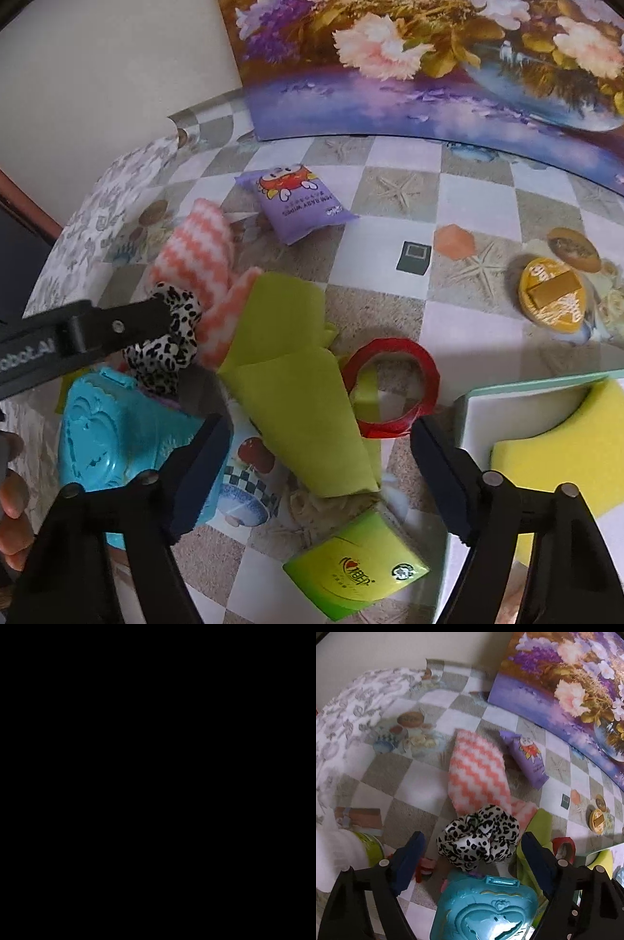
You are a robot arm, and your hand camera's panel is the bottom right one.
**For this image, determine the depth of the leopard-print scrunchie at column 478, row 837. Reply in plain English.**
The leopard-print scrunchie at column 478, row 837 lies at roughly 119 mm from the camera.

**How long would a straight line from the leopard-print scrunchie at column 478, row 837 to the spot at column 380, row 856 be? Reply in plain English.**
The direct distance between the leopard-print scrunchie at column 478, row 837 and the spot at column 380, row 856 works out to 111 mm.

**What depth does the camera see the spot at column 459, row 842 at? Reply in plain English.**
The distance from the camera to the spot at column 459, row 842 is 118 mm.

**is the spot at column 408, row 830 nearer to camera compared to the spot at column 526, row 679
(yes/no)**
Yes

**is the spot at column 357, row 839 more distant from the lens than the spot at column 416, row 809
(yes/no)**
No

**How far is the spot at column 382, row 694 from the spot at column 459, row 842? Reply in plain English.**
The distance separating the spot at column 382, row 694 and the spot at column 459, row 842 is roughly 352 mm.

